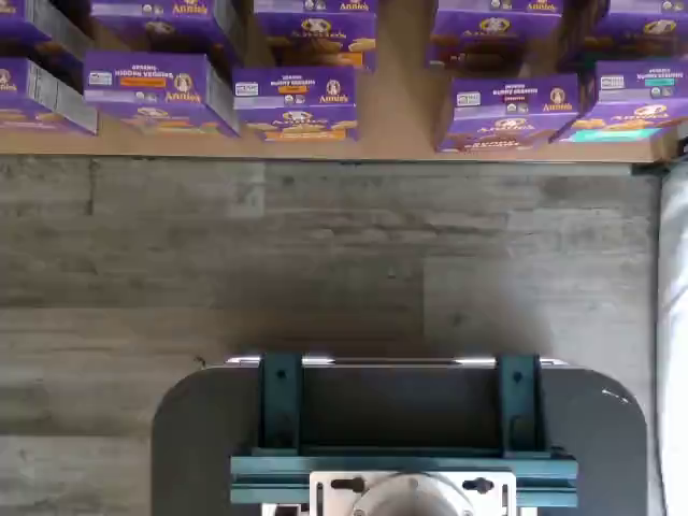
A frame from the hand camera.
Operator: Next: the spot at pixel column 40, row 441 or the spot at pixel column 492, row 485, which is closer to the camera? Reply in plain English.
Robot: Measured from the camera, the closer of the spot at pixel column 40, row 441 and the spot at pixel column 492, row 485 is the spot at pixel column 492, row 485.
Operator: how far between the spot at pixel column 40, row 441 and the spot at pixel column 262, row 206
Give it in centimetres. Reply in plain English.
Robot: The distance separating the spot at pixel column 40, row 441 and the spot at pixel column 262, row 206 is roughly 50.9 centimeters.
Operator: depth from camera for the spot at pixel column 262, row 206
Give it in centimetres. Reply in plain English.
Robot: The range from the camera to the spot at pixel column 262, row 206 is 101.2 centimeters.
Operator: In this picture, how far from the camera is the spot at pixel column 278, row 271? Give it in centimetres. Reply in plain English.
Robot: The z-distance from the camera to the spot at pixel column 278, row 271 is 101.1 centimeters.
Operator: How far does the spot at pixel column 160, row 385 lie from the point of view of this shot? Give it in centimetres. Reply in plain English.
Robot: The distance between the camera and the spot at pixel column 160, row 385 comes out to 102.0 centimeters.
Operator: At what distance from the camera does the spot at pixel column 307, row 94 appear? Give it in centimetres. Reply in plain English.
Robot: Relative to the camera, the spot at pixel column 307, row 94 sits at a depth of 73.2 centimeters.
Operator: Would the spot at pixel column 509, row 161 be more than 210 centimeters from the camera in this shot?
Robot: No
